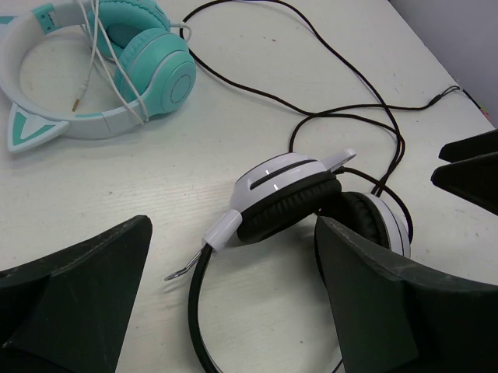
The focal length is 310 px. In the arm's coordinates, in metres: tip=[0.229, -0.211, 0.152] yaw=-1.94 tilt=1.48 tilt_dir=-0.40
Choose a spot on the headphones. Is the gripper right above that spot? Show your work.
Headphones: at (156, 61)
Where the gripper would land: (193, 281)
Error right in the picture ≈ -0.061 m
Error up in the picture ≈ 0.189 m
Picture right, in the arm's axes = (cos(yaw), sin(yaw)) = (cos(-1.94), sin(-1.94)) = (-0.361, -0.933)
Picture up, in the arm's axes = (-sin(yaw), cos(yaw)) = (0.933, -0.361)
Move = error right * picture right + error up * picture up = -0.061 * (-0.361, -0.933) + 0.189 * (0.933, -0.361) = (0.198, -0.011) m
New position = tip + move = (0.229, -0.211) + (0.198, -0.011) = (0.427, -0.222) m
Distance to move = sqrt(0.198^2 + (-0.011)^2) = 0.198 m
Lined up (within 0.02 m)? 0.198 >= 0.02, so no
